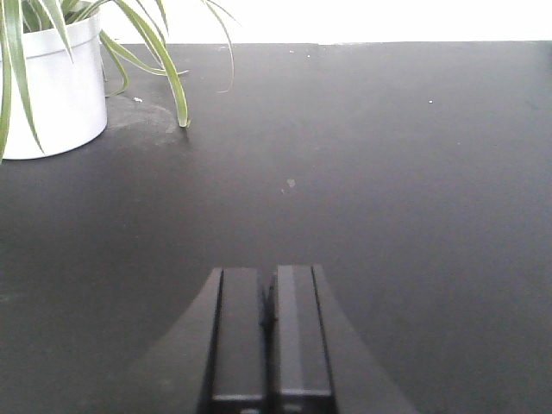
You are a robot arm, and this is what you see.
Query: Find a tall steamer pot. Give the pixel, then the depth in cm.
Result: not visible
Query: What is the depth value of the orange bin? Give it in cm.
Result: no orange bin in view
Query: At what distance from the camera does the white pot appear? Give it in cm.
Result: around 41.9 cm
